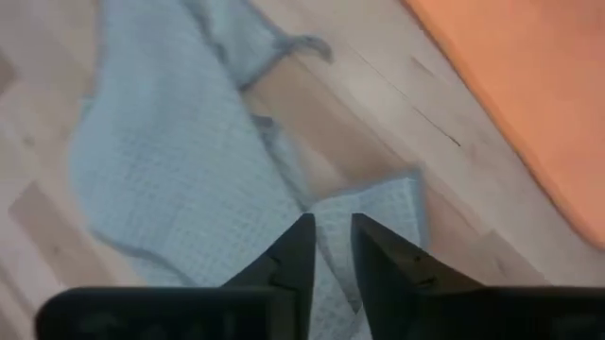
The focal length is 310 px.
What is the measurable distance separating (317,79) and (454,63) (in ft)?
0.284

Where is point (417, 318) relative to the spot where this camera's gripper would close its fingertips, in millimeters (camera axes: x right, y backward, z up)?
(10, 53, -9)

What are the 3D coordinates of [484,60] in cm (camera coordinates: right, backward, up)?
(10.9, -18.4, 6.7)

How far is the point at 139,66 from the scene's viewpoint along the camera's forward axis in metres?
0.204

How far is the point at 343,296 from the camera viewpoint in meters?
0.180

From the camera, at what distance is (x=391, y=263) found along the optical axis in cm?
6.8

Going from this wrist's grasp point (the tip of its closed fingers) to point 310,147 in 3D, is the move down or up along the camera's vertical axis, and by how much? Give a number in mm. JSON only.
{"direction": "up", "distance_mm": 35}

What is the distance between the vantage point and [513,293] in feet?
0.115

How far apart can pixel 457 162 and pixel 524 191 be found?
0.042 m

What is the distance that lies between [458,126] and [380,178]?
0.188 feet

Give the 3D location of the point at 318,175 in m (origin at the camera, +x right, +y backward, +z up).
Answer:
(0.009, -0.207, -0.002)

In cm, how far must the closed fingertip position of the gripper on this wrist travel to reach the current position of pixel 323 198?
9.4

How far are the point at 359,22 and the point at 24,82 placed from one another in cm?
27.8

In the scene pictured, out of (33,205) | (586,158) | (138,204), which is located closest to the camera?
(586,158)

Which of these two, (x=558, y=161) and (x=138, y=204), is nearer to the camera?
(x=558, y=161)

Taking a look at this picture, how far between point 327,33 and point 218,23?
7.4cm

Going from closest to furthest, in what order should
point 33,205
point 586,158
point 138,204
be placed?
point 586,158, point 138,204, point 33,205

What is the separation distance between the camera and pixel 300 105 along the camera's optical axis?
209 mm

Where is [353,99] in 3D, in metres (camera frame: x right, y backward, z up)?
(0.032, -0.203, 0.048)

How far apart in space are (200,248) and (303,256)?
0.158 meters

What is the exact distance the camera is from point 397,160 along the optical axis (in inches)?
7.75

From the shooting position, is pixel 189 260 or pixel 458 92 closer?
pixel 458 92

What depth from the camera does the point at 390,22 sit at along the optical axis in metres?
0.199

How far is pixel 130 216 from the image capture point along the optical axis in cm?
21.1

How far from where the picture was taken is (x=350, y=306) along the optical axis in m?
0.179

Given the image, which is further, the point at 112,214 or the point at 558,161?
the point at 112,214

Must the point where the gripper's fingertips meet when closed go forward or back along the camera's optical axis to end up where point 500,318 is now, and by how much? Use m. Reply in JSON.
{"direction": "back", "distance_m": 0.073}
